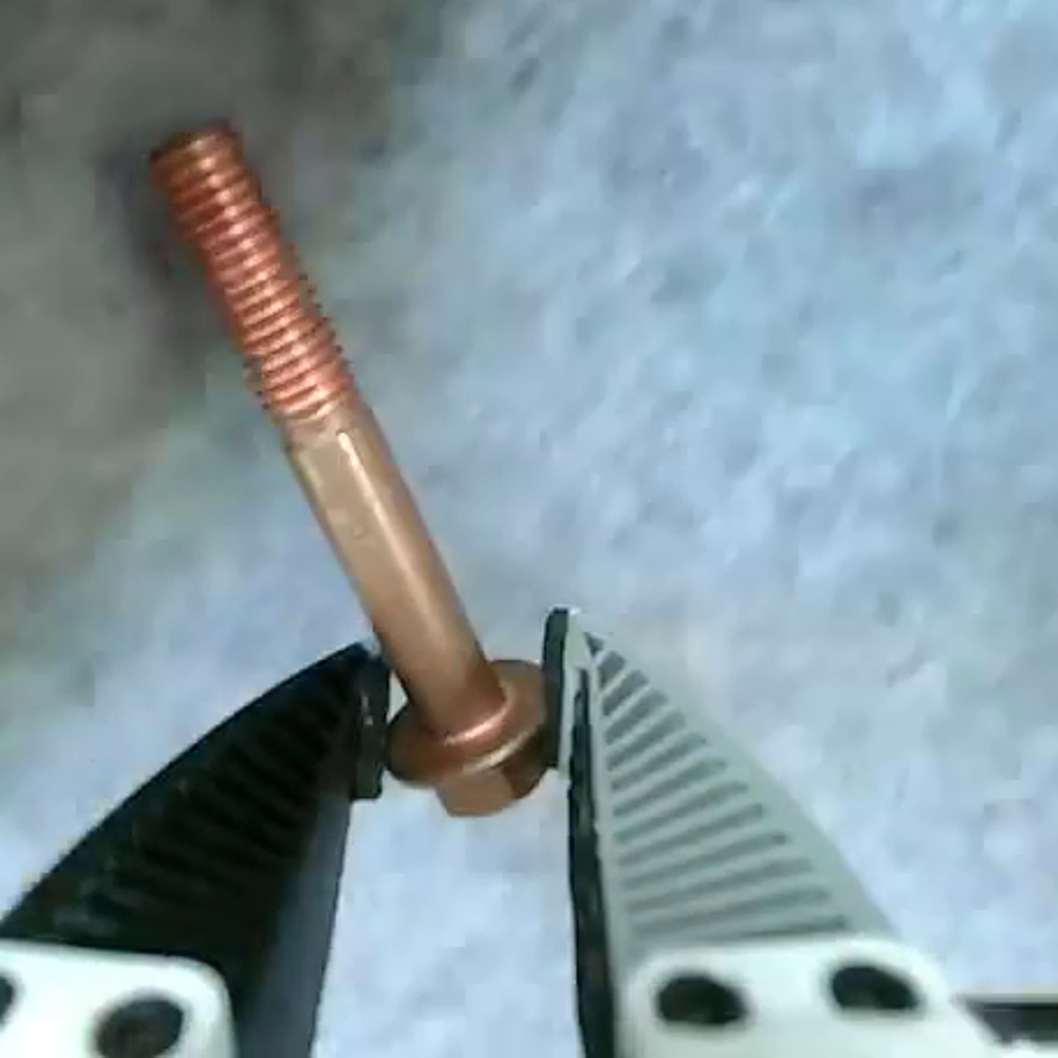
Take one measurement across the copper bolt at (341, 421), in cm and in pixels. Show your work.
True size ≈ 7.5 cm
Endpoints: (223, 130), (498, 808)
Size in the image = √((498 − 223)² + (808 − 130)²) = 732 px
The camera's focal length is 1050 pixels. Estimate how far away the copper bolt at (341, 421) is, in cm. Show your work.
Distance = focal length × true size / size in the image = 1050 × 7.5 / 732 = 10.8 cm
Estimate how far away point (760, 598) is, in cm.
13.6
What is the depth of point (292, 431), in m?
0.101
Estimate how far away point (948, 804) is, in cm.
16.6
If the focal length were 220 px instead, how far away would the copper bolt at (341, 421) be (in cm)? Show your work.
Distance = focal length × true size / size in the image = 220 × 7.5 / 732 = 2.3 cm
